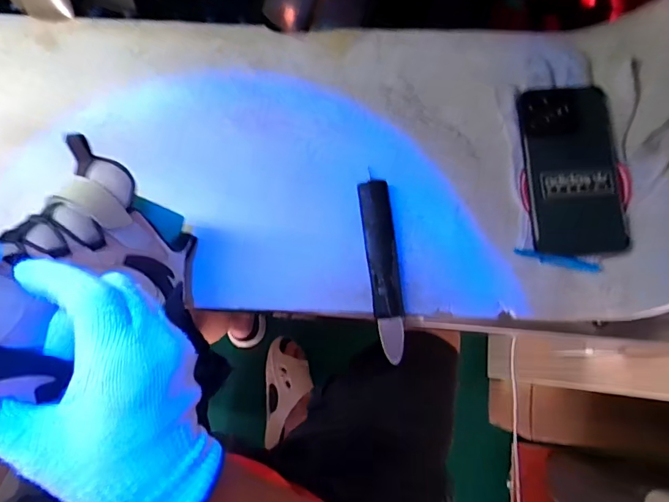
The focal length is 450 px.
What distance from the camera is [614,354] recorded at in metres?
0.520

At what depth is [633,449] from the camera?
812 millimetres

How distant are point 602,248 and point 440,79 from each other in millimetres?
226

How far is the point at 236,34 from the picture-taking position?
0.490 meters

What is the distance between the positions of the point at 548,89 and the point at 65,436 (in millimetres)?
473

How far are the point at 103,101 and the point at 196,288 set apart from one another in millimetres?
217

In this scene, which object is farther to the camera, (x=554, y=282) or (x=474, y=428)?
(x=474, y=428)

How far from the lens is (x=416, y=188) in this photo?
446 millimetres

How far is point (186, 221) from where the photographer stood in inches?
17.54

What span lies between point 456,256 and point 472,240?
0.072ft

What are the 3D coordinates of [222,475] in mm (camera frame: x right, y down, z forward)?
(-73, 145, 296)

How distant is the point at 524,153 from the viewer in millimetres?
427

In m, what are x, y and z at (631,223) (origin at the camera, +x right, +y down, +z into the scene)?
(0.267, -0.024, 0.398)

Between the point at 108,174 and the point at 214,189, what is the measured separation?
0.124m

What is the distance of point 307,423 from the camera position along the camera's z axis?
24.29 inches

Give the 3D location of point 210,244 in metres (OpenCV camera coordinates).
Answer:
(-0.119, -0.006, 0.443)

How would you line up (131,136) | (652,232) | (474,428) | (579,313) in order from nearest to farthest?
(652,232)
(579,313)
(131,136)
(474,428)

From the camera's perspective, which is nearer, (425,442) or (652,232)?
(652,232)

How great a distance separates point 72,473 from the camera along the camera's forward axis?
0.239m

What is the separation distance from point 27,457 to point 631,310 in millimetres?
436

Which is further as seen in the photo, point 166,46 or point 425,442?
point 425,442

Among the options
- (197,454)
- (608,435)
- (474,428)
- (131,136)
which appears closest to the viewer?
(197,454)

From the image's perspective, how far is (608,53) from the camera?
0.429 metres
